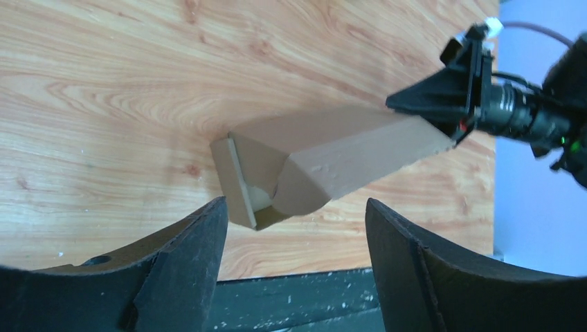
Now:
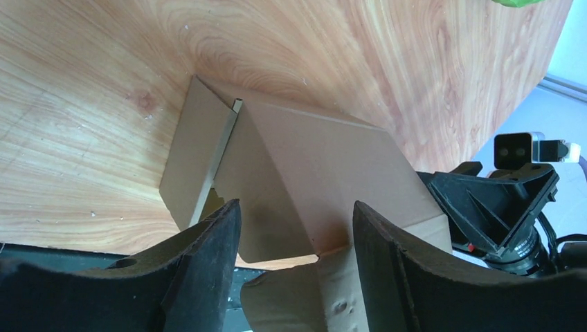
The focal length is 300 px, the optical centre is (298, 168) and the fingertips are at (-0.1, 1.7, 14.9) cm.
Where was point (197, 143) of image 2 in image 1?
[228, 173]
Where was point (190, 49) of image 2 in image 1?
[200, 132]
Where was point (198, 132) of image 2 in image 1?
[225, 167]
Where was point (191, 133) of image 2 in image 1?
[222, 170]
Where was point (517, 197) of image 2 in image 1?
[459, 73]
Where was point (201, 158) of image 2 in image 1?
[233, 178]
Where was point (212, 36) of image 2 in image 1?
[206, 119]
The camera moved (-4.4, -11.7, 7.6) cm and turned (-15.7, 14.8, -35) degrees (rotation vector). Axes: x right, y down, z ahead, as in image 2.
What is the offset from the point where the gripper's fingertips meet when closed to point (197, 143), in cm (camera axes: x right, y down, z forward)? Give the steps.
Same point in image 1: (228, 173)
Lens distortion: small
Corrected for the turn = (228, 173) rotated by (15.7, -14.8, 35) degrees = (176, 16)
Shift in y = 16 − 143 = -127 px
Pixels from centre = 16 − 168 = -152 px
Depth = (focal length × move down − pixels from centre × move ahead) ÷ shift = (300 × (-11.7) − (-152) × 7.6) ÷ (-127) = (-3510 − (-1155.2)) ÷ (-127) = -2354.8 ÷ (-127) = 18.5 cm
Right of the camera = (x − centre x) × depth ÷ focal length = (197 − 298) × 18.5 ÷ 300 = -6.2 cm
Down from the camera = (y − centre y) × depth ÷ focal length = (143 − 168) × 18.5 ÷ 300 = -1.5 cm
Offset = (right, down, depth) − fingertips = (-6.2, -1.5, 18.5) − (-0.1, 1.7, 14.9) = (-6.1, -3.2, 3.6) cm
Between the fingers? no
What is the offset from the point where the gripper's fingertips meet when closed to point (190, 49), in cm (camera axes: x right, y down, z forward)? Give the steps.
Same point in image 1: (200, 132)
Lens distortion: small
Corrected for the turn = (200, 132) rotated by (15.7, -14.8, 35) degrees = (171, -52)
Shift in y = -52 − 49 = -101 px
Pixels from centre = -52 − 168 = -220 px
Depth = (focal length × move down − pixels from centre × move ahead) ÷ shift = (300 × (-11.7) − (-220) × 7.6) ÷ (-101) = (-3510 − (-1672)) ÷ (-101) = -1838 ÷ (-101) = 18.2 cm
Right of the camera = (x − centre x) × depth ÷ focal length = (190 − 298) × 18.2 ÷ 300 = -6.6 cm
Down from the camera = (y − centre y) × depth ÷ focal length = (49 − 168) × 18.2 ÷ 300 = -7.2 cm
Offset = (right, down, depth) − fingertips = (-6.6, -7.2, 18.2) − (-0.1, 1.7, 14.9) = (-6.5, -8.9, 3.3) cm
Between the fingers? no
